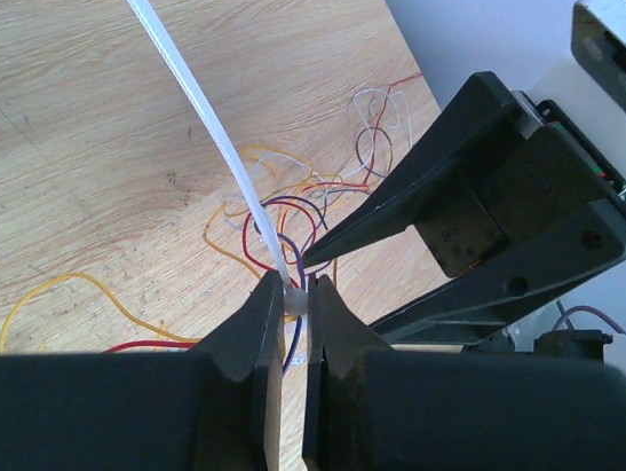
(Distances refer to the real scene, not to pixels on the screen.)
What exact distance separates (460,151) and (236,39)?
0.291 m

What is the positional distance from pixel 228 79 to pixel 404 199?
9.74 inches

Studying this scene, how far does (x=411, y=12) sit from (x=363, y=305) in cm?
48.1

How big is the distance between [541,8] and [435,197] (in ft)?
1.674

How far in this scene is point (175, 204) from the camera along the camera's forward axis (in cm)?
33.8

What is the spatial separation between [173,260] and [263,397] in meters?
0.271

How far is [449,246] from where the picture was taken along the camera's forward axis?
0.248 m

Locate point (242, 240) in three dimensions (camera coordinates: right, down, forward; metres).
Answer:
(-0.059, 0.004, 0.373)

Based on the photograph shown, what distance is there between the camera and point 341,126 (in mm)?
496

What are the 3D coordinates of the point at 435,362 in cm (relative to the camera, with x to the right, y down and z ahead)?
(0.9, 1.0, 3.5)

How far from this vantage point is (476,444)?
0.101 feet

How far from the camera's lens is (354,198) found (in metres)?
0.485

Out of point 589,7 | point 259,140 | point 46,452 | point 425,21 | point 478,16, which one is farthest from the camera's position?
point 425,21

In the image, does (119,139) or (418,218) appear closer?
(418,218)

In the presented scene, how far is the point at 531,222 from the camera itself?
0.203m

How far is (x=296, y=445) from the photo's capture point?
0.365 m

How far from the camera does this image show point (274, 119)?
16.86 inches

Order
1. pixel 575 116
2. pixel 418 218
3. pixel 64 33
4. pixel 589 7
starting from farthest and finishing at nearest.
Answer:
pixel 64 33
pixel 418 218
pixel 575 116
pixel 589 7

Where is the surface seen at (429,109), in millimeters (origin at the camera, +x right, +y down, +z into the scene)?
(166, -179, 642)

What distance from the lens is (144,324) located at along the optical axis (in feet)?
0.990

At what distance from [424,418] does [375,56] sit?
59.7 cm

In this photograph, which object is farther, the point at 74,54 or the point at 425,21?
the point at 425,21
